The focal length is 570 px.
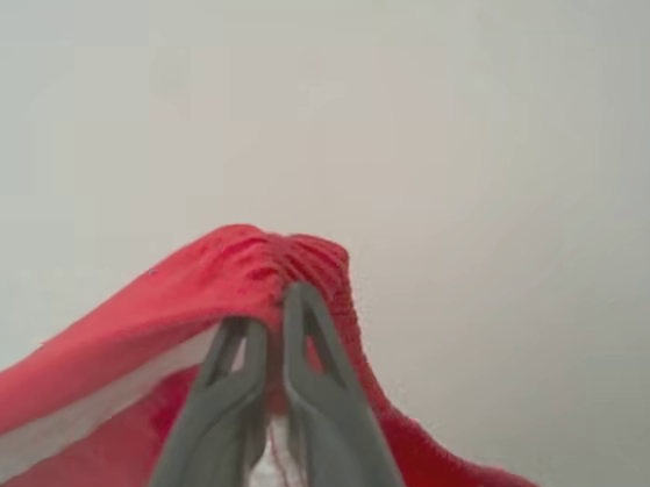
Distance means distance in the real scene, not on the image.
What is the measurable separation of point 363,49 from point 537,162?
124 millimetres

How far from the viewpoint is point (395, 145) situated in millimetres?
366

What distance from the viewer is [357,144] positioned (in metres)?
0.374

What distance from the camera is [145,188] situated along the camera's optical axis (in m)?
0.451

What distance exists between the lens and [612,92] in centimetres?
31.2

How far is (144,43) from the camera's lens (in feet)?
1.329

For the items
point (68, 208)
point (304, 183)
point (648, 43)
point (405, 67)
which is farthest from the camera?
point (68, 208)

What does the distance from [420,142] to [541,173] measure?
7.3 cm

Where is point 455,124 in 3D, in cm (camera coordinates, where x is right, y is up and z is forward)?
(7.8, 7.1, 34.8)

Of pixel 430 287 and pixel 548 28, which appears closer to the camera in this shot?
pixel 548 28

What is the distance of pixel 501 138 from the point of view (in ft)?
1.119

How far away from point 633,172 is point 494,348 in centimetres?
14.1

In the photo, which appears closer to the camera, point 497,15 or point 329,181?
point 497,15

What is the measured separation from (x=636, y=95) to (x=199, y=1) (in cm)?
27.3

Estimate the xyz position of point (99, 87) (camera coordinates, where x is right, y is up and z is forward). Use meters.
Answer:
(-0.175, 0.121, 0.433)

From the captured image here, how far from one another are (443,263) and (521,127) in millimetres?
100

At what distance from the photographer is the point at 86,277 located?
1.677ft

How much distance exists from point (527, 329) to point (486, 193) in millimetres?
95

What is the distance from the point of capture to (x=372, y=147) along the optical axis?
1.219ft

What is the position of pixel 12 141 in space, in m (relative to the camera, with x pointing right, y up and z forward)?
(-0.274, 0.090, 0.485)

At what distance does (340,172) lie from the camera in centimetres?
38.6

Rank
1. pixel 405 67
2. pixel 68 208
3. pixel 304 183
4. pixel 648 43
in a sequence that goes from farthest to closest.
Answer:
pixel 68 208 → pixel 304 183 → pixel 405 67 → pixel 648 43
